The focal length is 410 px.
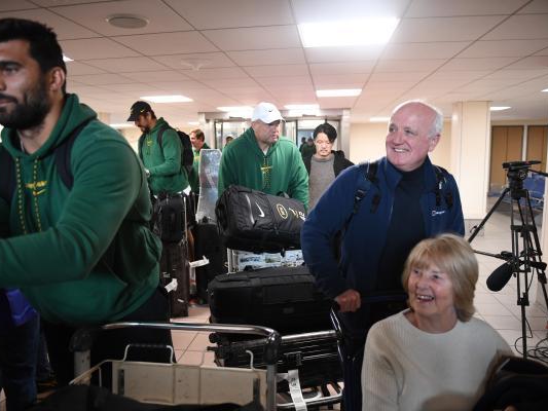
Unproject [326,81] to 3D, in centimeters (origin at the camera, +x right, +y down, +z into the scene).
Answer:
(81, -192, 631)

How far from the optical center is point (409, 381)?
4.28 ft

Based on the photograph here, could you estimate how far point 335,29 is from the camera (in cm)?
364

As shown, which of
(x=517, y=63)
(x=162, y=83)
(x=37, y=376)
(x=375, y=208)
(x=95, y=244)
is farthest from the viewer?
(x=162, y=83)

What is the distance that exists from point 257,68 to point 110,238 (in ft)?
15.1

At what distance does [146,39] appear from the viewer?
3.83 m

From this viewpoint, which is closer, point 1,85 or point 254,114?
point 1,85

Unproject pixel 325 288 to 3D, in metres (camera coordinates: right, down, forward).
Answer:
(0.21, 0.34, 1.67)

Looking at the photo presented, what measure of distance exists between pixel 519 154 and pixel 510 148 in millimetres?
440

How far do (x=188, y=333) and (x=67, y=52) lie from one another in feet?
10.5

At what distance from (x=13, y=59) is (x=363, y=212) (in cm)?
131

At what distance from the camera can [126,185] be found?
41.4 inches

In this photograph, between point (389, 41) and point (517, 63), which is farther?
point (517, 63)

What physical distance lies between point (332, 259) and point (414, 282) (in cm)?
38

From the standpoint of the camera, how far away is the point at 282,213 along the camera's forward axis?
2.60 m

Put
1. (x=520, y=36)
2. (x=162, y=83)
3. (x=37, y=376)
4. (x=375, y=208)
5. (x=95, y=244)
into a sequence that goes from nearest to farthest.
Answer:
1. (x=95, y=244)
2. (x=375, y=208)
3. (x=37, y=376)
4. (x=520, y=36)
5. (x=162, y=83)

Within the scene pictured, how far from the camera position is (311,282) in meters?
2.14

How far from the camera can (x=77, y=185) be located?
1006mm

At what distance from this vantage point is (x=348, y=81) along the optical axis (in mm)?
6360

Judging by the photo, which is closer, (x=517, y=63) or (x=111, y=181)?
(x=111, y=181)

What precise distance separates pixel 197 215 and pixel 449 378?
3.53 meters

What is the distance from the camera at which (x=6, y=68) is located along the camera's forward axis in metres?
1.05

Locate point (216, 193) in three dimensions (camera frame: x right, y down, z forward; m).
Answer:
(-0.64, -0.13, 4.48)
